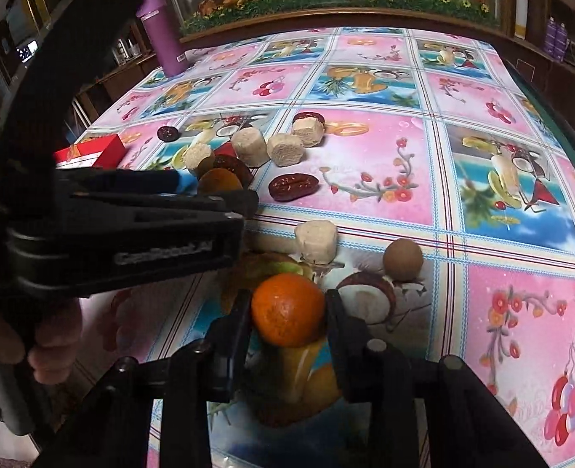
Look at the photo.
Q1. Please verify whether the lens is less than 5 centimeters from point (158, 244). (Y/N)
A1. N

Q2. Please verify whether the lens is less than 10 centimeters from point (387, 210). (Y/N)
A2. N

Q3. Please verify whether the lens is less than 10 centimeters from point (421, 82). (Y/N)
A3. N

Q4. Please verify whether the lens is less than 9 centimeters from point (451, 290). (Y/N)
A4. N

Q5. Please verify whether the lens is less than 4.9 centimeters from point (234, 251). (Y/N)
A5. N

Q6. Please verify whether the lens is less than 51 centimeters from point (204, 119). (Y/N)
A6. Y

